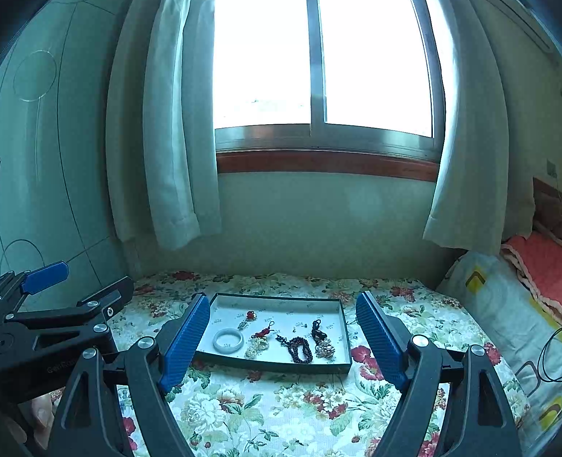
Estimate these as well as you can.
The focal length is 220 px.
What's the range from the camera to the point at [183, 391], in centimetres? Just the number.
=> 30.0
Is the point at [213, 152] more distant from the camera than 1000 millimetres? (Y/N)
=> N
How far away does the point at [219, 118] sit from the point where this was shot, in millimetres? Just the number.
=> 804
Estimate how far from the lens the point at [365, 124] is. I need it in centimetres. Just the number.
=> 75.1
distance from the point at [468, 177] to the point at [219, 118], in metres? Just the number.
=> 0.917
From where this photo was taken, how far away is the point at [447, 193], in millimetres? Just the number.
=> 506
